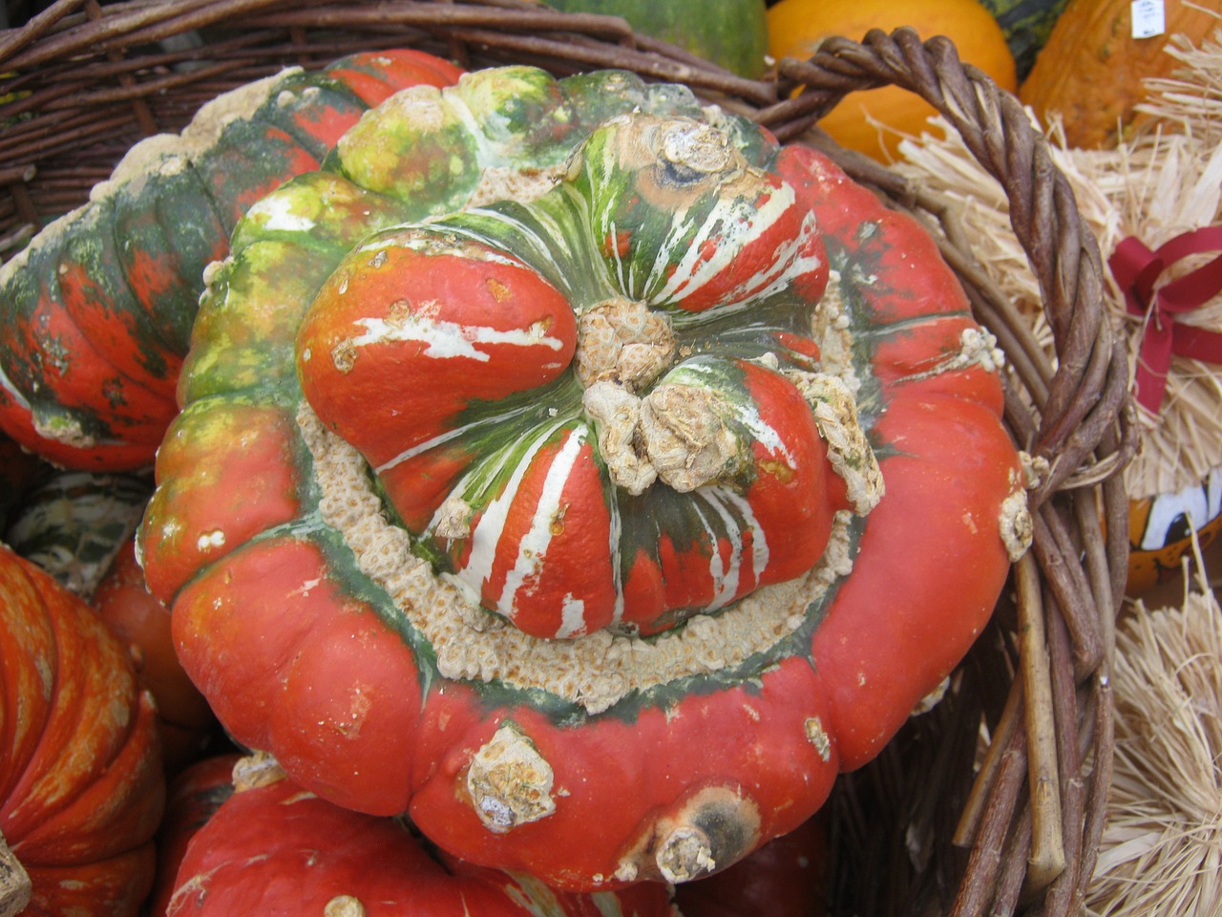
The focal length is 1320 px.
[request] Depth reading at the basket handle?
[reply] 17 inches
